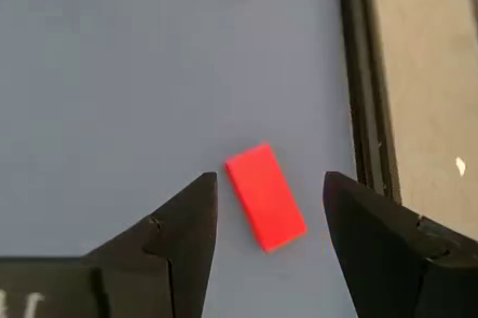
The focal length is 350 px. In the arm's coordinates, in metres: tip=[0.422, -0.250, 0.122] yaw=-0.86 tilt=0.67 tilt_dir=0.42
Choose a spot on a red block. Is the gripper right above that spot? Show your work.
Red block: pixel (258, 178)
Going straight down, the gripper lands at: (213, 204)
Error right in the picture ≈ 0.024 m
Error up in the picture ≈ 0.015 m
Picture right, in the arm's axes = (cos(yaw), sin(yaw)) = (cos(-0.86), sin(-0.86)) = (0.652, -0.758)
Picture up, in the arm's axes = (-sin(yaw), cos(yaw)) = (0.758, 0.652)
Move = error right · picture right + error up · picture up = 0.024 · (0.652, -0.758) + 0.015 · (0.758, 0.652) = (0.027, -0.008) m
Target = tip + move = (0.422, -0.250) + (0.027, -0.008) = (0.449, -0.258) m
Distance to move = √(0.027² + (-0.008)²) = 0.028 m
Lined up (within 0.02 m)? 0.028 ≥ 0.02, so no
